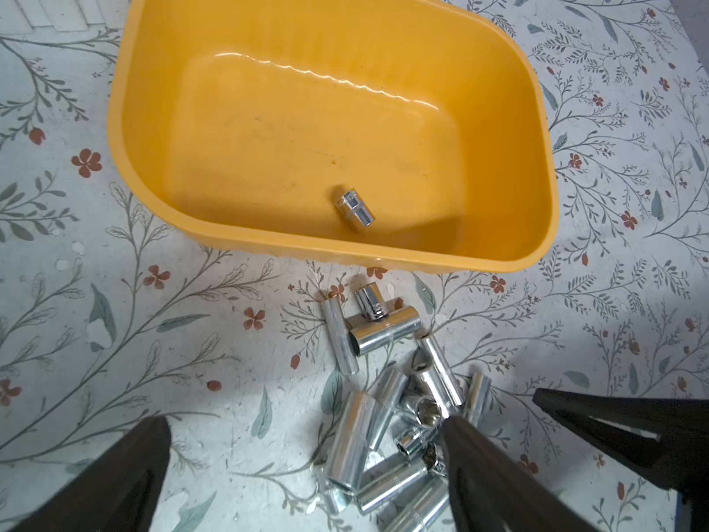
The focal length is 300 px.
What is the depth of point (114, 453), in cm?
7.6
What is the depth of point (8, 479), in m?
0.143
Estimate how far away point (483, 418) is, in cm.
20.5
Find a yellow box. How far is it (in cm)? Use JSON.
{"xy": [138, 138], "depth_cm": 14.8}
